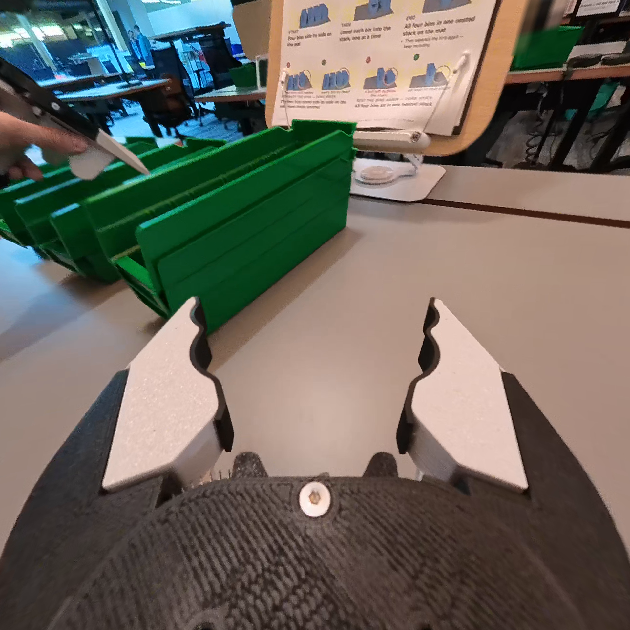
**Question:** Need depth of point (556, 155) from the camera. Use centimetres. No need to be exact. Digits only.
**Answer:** 144

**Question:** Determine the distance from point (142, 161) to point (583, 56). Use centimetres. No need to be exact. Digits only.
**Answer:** 165

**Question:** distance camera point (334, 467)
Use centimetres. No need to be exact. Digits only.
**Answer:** 18

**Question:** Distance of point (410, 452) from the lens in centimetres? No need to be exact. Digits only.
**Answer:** 7

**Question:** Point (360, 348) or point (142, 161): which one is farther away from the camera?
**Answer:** point (142, 161)

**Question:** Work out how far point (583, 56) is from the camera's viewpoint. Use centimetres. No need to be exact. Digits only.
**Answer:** 103

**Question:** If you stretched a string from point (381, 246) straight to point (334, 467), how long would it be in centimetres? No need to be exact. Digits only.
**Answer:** 28

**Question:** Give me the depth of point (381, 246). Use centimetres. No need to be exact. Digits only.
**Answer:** 36

